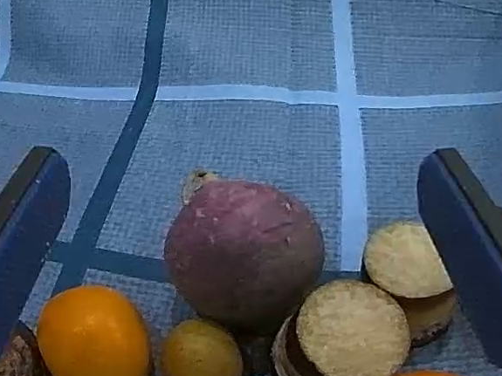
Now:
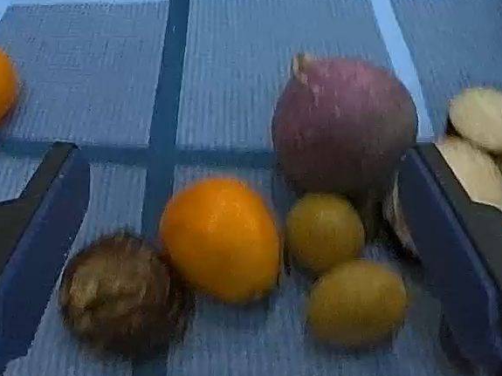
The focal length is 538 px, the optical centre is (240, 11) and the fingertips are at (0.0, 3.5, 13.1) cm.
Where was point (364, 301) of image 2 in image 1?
out of view
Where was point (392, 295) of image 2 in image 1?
out of view
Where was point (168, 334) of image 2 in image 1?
out of view
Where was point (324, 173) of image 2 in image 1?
[199, 299]
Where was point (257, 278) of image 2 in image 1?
out of view
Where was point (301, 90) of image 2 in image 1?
[185, 214]
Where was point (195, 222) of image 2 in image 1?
[61, 322]
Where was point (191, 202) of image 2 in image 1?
[64, 304]
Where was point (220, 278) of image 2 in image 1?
out of view
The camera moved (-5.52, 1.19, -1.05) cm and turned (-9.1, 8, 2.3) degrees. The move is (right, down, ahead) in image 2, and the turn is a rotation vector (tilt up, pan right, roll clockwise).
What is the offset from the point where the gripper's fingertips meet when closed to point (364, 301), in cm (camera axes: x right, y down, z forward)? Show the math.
In image 1: out of view, so can't triangulate
Depth by eye ~ 13.2 cm
Right of the camera ~ 3.5 cm
Down from the camera ~ 8.1 cm
From the fingertips = (right, down, depth) - fingertips = (3.5, 8.1, 13.2) - (0.0, 3.5, 13.1) = (3.5, 4.6, 0.1) cm
Between the fingers? no
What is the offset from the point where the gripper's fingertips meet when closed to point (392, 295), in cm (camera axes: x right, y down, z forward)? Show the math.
In image 1: out of view, so can't triangulate
Depth by eye ~ 13.4 cm
Right of the camera ~ 4.3 cm
Down from the camera ~ 8.1 cm
From the fingertips = (right, down, depth) - fingertips = (4.3, 8.1, 13.4) - (0.0, 3.5, 13.1) = (4.3, 4.6, 0.3) cm
Between the fingers? no
